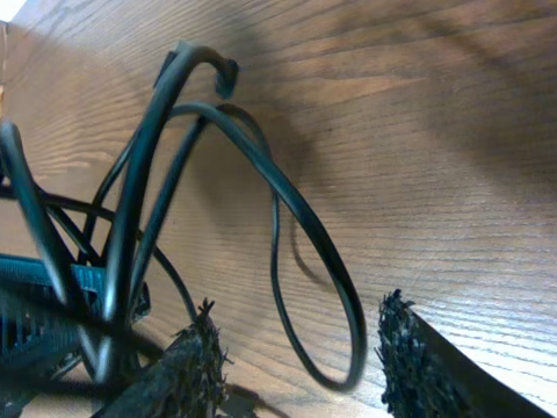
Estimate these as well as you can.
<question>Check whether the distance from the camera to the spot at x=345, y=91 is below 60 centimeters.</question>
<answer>Yes.</answer>
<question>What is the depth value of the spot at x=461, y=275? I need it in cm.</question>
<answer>17.6 centimeters.</answer>
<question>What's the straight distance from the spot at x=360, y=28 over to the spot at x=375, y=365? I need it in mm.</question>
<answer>201 millimeters.</answer>
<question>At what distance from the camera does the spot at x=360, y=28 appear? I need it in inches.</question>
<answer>8.7 inches.</answer>
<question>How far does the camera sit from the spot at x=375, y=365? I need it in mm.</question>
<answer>79 millimeters.</answer>
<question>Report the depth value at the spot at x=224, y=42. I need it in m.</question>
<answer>0.305 meters.</answer>
